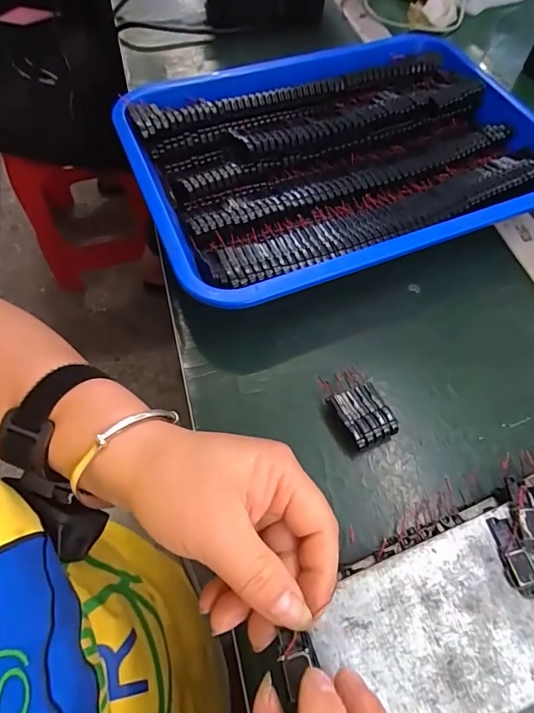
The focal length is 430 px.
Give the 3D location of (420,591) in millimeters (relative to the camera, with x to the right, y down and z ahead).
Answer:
(79, 120, 219)

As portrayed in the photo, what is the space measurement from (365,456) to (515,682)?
13.0 centimetres

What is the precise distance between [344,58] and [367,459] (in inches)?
15.92

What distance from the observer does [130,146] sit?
1.223ft

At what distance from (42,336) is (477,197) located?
352mm

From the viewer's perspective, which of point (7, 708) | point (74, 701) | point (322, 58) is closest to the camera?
point (7, 708)

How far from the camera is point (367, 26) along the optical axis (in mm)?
561

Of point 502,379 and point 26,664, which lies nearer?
point 26,664

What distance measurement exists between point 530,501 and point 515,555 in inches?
1.28

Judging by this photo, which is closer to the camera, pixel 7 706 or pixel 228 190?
pixel 7 706

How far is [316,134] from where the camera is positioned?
1.184 ft

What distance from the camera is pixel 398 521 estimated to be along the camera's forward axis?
260 mm

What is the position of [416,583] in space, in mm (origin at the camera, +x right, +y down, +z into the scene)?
(77, 117, 220)

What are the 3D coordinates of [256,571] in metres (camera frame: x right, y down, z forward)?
(-0.004, 0.089, 0.181)

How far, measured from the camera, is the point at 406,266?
0.351 metres

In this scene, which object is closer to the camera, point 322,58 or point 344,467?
point 344,467

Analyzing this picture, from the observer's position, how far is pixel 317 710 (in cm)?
15.4

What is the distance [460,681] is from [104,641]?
194 millimetres

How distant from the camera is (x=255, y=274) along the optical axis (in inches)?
12.25

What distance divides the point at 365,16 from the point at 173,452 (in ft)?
2.087

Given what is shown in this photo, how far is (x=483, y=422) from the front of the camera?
0.291m

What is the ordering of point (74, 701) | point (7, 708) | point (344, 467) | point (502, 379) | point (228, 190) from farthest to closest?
point (228, 190) > point (502, 379) > point (344, 467) > point (74, 701) > point (7, 708)

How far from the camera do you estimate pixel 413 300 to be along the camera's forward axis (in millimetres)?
340
